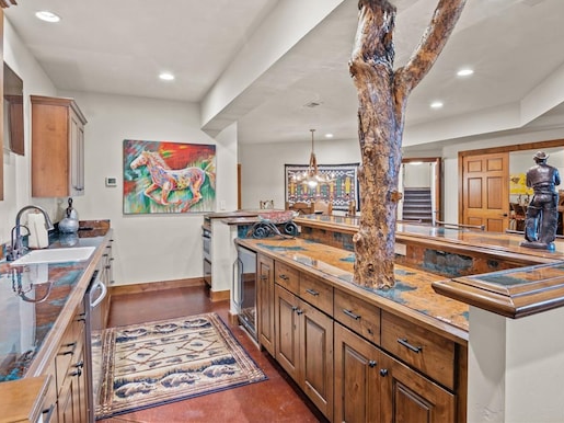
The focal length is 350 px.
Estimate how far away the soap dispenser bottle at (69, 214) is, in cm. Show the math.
Edges: (68, 197), (68, 234)
True span ~ 38.0 cm
Span in the image = 234 - 197 = 37 px
Distance = focal length * true span / span in the image = 350 * 38.0 / 37 = 359.5 cm
